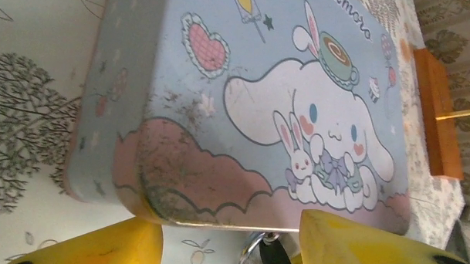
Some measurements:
**Report the depth value at the pale blue cartoon-printed box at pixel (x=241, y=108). (Unit: cm)**
9.5

**Looking at the image, how far left or right of the fingertips is the pale blue cartoon-printed box? (Unit: cm) Positive means right.**
+0.3

